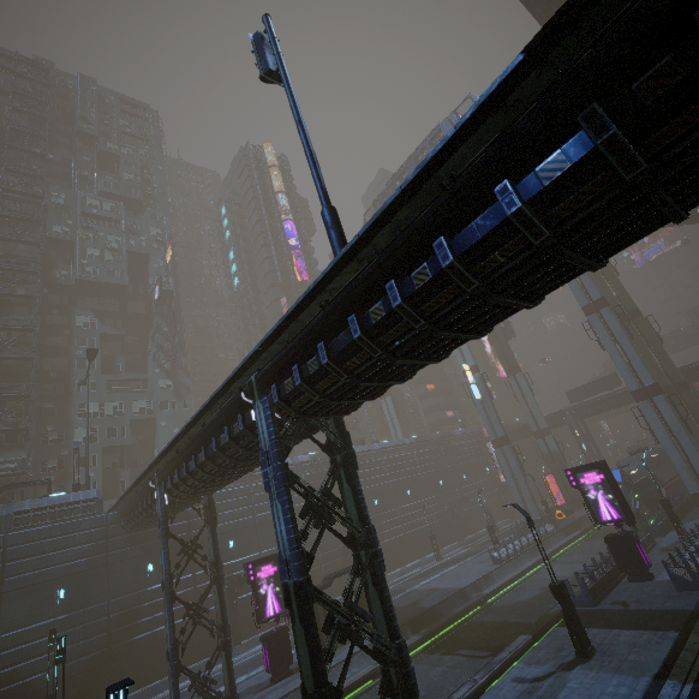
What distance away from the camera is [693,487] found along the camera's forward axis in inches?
1267

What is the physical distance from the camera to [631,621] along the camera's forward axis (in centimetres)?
1679

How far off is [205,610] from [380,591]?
13430 mm

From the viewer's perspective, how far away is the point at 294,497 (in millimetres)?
39942

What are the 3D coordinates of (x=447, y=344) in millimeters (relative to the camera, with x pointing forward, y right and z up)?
(9101, 2299, 138)

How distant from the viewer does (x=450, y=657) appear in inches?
825

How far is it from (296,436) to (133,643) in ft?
91.2

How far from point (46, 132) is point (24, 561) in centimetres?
5911

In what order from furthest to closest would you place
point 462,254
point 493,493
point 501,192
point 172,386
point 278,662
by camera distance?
point 493,493, point 172,386, point 278,662, point 462,254, point 501,192

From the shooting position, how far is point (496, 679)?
1699 cm

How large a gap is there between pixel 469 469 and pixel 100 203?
220 ft

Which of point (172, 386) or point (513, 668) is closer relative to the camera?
point (513, 668)

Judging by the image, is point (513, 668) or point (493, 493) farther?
point (493, 493)

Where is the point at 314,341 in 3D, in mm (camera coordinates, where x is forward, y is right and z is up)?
(9882, -922, 213)

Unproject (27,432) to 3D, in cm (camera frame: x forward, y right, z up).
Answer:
(3963, -3360, -864)

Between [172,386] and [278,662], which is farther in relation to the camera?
[172,386]

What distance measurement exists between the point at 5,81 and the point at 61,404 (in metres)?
54.1

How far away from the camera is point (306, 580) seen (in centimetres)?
1017

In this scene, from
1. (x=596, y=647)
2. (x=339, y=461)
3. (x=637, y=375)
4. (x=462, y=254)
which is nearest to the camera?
(x=462, y=254)

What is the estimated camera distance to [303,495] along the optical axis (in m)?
12.2

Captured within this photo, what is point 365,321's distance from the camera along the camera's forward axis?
8473 mm

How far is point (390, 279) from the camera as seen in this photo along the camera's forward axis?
7.96 metres

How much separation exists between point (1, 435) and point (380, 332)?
47347mm
